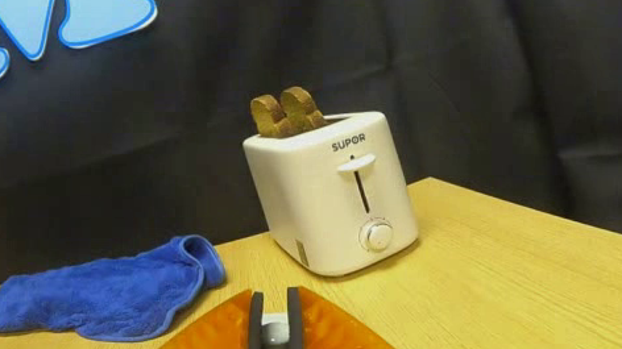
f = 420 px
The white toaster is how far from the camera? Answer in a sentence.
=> The camera is 36.6 cm from the white toaster.
